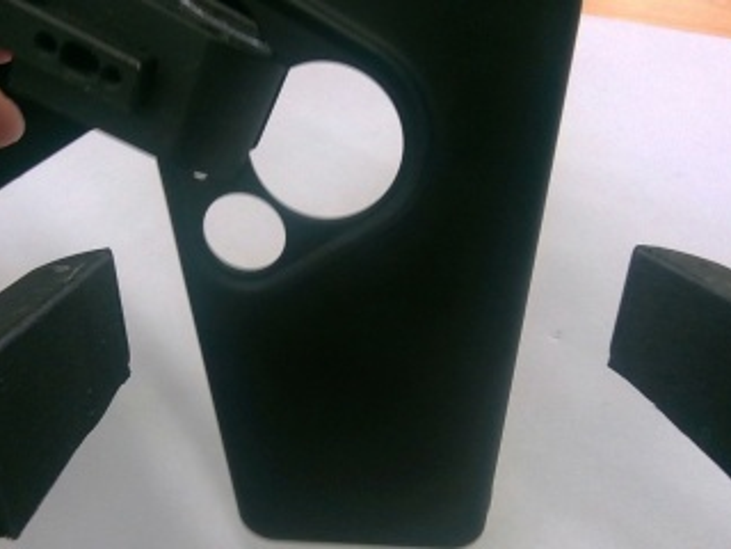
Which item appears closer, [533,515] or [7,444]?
[7,444]

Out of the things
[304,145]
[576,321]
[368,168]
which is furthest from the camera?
[304,145]

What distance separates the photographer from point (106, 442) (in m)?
0.234

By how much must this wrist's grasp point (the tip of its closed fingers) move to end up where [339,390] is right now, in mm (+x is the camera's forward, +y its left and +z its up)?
(3, 7, -18)

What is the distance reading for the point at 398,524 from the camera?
0.445ft

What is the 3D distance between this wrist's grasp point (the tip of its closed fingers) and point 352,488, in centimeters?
5.1

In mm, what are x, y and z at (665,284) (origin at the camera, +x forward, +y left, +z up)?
(82, -48, -2)

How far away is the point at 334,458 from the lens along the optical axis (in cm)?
12.6

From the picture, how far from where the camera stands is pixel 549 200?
27.2cm

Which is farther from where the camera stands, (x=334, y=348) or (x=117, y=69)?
(x=334, y=348)

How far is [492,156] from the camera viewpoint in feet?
0.299

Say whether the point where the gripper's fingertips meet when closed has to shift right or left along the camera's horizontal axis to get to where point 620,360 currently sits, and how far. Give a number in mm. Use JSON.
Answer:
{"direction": "right", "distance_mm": 44}

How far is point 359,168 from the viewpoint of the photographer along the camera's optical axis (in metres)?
0.320

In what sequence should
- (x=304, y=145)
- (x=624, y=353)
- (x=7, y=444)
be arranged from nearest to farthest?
(x=7, y=444), (x=624, y=353), (x=304, y=145)

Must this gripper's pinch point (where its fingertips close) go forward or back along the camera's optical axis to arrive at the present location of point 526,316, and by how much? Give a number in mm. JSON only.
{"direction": "forward", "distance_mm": 120}

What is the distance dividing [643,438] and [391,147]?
0.215 m

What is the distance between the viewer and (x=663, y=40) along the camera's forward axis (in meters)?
0.338

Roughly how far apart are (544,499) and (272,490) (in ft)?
0.348

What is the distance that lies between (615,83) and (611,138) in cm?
5.4

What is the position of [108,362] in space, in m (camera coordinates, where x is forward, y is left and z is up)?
(0.080, 0.043, -0.015)

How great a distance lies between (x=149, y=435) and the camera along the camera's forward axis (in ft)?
0.762

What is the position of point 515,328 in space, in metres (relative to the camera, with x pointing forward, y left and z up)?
(0.110, -0.032, -0.012)

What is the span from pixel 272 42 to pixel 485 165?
4.4 cm

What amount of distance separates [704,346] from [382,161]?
0.259 m

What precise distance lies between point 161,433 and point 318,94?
10.67 inches

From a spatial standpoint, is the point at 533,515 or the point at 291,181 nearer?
the point at 533,515

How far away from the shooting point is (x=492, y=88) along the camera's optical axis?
8.5 cm
